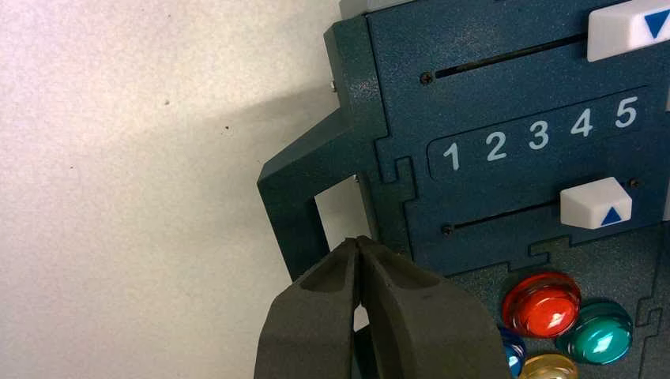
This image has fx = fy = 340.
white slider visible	Yes
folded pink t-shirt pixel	Folded pink t-shirt not visible
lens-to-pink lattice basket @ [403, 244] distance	Not in the image
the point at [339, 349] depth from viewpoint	0.068 m
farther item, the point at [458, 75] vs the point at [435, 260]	The point at [435, 260]
